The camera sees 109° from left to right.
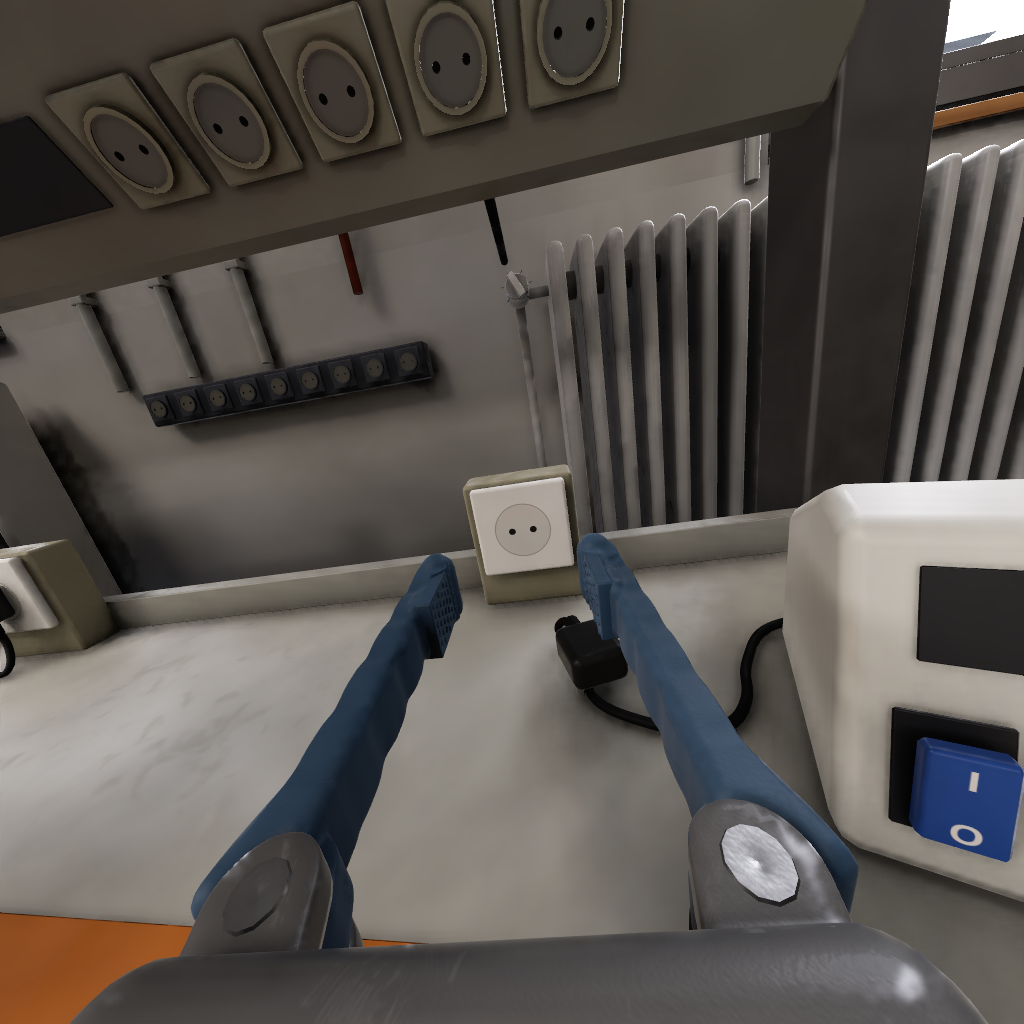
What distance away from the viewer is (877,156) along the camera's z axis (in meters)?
0.288

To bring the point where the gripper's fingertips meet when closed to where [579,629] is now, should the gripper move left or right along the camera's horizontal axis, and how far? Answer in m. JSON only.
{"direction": "right", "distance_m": 0.042}

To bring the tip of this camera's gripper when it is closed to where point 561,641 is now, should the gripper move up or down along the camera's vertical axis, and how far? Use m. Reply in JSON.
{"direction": "down", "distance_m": 0.053}

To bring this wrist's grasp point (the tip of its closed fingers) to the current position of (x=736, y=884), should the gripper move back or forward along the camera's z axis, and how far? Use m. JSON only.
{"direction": "back", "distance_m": 0.124}

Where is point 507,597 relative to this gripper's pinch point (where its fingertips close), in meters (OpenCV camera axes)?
(-0.007, 0.054, 0.188)

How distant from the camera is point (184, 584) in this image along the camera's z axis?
1.140 m

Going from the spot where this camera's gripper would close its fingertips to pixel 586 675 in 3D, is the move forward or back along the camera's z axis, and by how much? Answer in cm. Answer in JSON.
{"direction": "forward", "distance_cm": 4.2}

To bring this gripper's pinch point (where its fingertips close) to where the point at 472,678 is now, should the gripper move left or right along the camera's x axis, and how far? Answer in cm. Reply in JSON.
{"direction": "left", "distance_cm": 3.3}

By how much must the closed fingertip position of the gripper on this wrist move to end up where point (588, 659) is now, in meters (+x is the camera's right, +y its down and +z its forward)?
(0.042, 0.056, 0.041)

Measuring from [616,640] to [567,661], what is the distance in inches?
1.30

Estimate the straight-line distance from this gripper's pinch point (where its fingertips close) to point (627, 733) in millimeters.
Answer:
123

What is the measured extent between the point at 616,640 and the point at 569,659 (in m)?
0.032

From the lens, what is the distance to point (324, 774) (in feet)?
0.259

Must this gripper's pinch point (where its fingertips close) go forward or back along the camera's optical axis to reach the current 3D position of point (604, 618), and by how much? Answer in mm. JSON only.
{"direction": "back", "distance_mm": 37}

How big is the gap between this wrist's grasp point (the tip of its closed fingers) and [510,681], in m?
0.131

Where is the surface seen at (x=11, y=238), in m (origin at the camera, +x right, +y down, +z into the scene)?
(-0.403, -0.220, 0.294)

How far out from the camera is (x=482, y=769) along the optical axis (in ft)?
0.675

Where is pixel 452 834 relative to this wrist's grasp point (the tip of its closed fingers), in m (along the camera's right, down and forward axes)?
(-0.032, 0.126, 0.003)

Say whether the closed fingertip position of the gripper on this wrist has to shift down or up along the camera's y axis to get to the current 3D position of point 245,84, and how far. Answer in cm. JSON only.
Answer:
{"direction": "up", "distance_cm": 29.7}

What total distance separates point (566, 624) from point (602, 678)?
0.165ft
